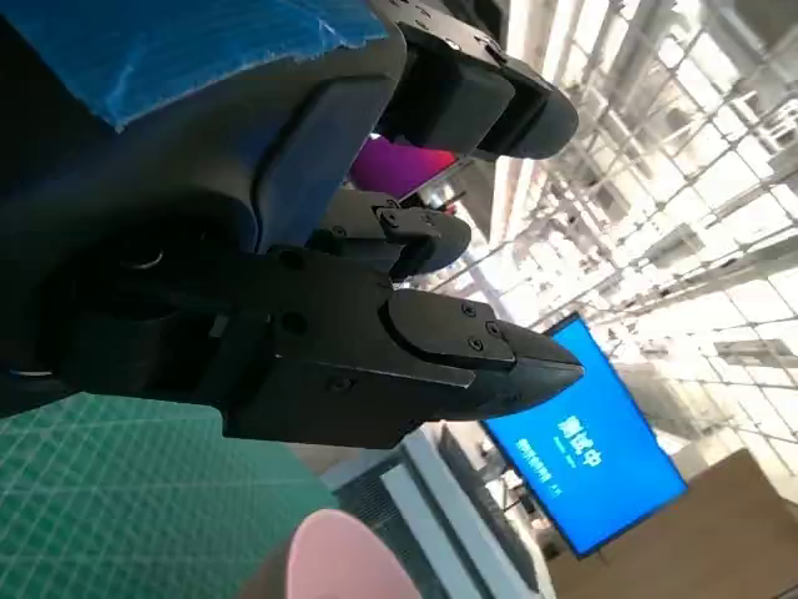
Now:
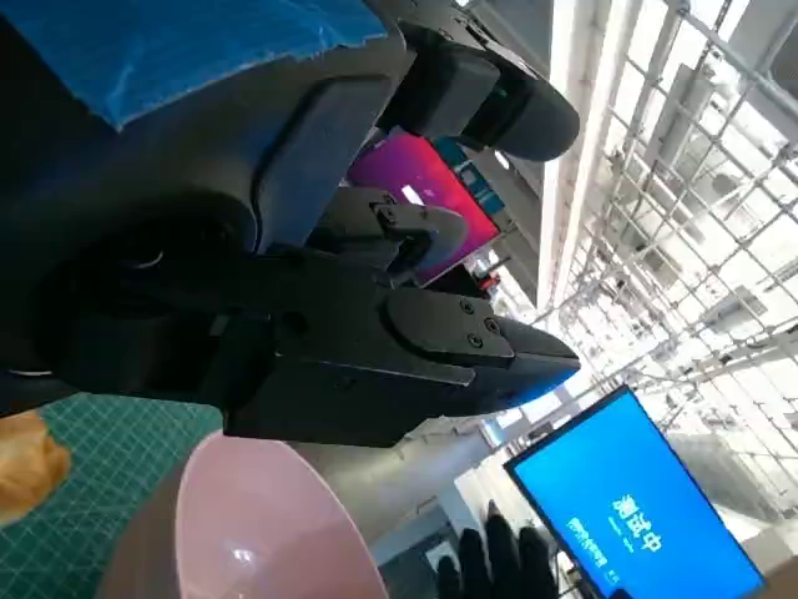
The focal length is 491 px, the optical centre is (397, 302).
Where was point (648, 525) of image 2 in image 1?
[590, 443]
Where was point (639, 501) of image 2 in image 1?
[583, 421]
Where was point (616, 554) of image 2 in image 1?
[559, 470]
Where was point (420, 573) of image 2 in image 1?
[376, 495]
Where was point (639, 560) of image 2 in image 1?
[579, 475]
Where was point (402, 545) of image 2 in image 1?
[357, 469]
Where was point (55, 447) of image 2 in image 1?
out of view
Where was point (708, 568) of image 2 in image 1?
[640, 478]
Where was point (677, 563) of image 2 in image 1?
[614, 475]
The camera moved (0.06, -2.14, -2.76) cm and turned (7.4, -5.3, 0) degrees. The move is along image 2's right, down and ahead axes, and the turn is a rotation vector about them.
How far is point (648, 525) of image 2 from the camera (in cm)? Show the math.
Same point in image 1: (590, 443)
Lens distortion: small
Corrected for the turn = (590, 443) rotated by (-7.4, 5.3, 0) degrees = (656, 523)
Disparity in x = 656 - 648 = 8 px, too small to triangulate
Estimated depth ≈ 113.1 cm
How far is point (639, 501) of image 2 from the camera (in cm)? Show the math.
Same point in image 1: (583, 421)
Lens distortion: small
Corrected for the turn = (583, 421) rotated by (-7.4, 5.3, 0) degrees = (646, 497)
Disparity in x = 646 - 639 = 7 px, too small to triangulate
Estimated depth ≈ 113.8 cm
